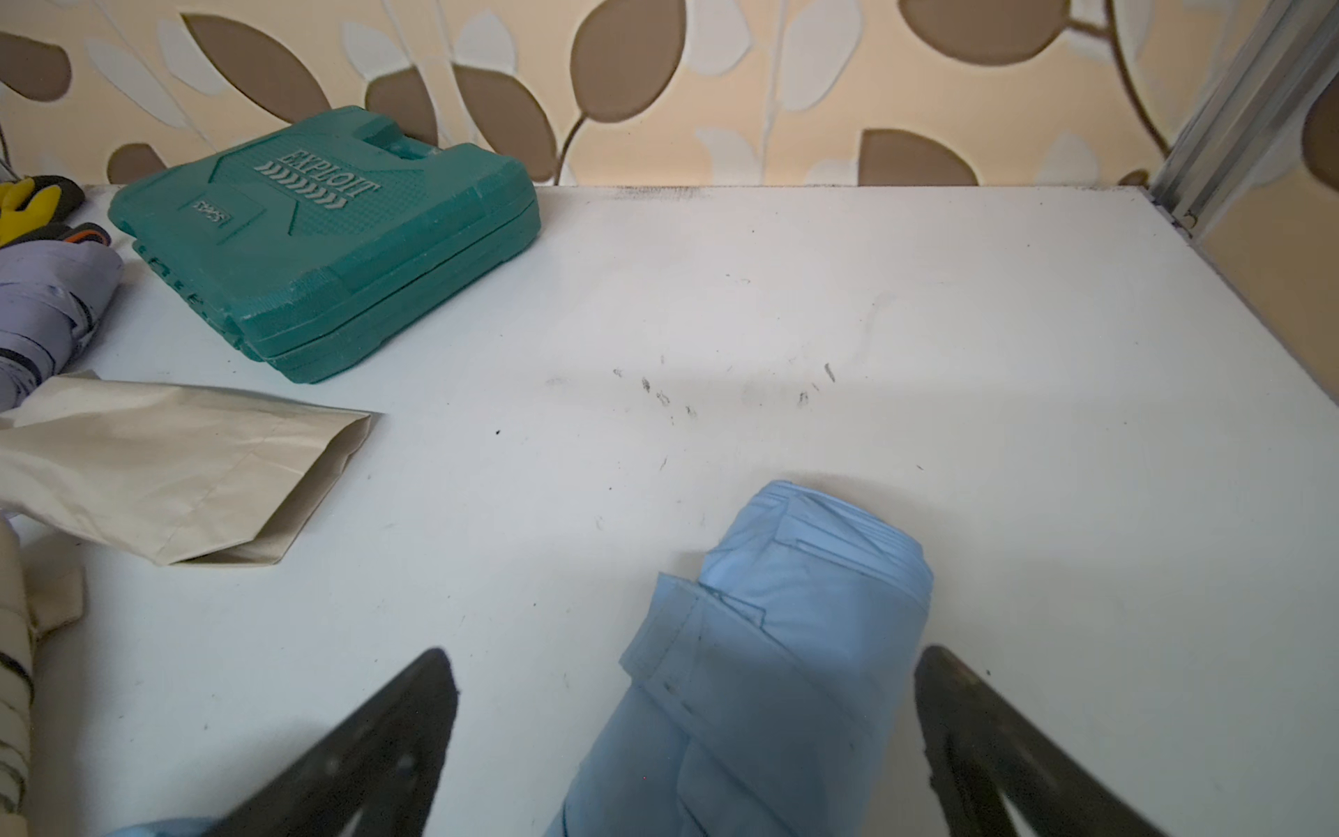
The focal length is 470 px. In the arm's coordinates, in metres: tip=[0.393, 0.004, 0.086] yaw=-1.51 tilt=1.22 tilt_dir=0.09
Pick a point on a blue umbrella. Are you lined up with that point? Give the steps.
Blue umbrella: at (782, 653)
Going straight down, the gripper lands at: (691, 719)
Error right in the image ~ 0.024 m
Error up in the image ~ 0.015 m
Image right, in the arm's axes = (cos(yaw), sin(yaw)) = (cos(-1.51), sin(-1.51)) = (0.061, -0.998)
Image up, in the arm's axes = (-sin(yaw), cos(yaw)) = (0.998, 0.061)
Move = error right * image right + error up * image up = 0.024 * (0.061, -0.998) + 0.015 * (0.998, 0.061) = (0.016, -0.023) m
New position = tip + move = (0.393, 0.004) + (0.016, -0.023) = (0.409, -0.019) m
Distance to move = sqrt(0.016**2 + (-0.023)**2) = 0.028 m
Lined up (within 0.02 m)? 0.028 >= 0.02, so no
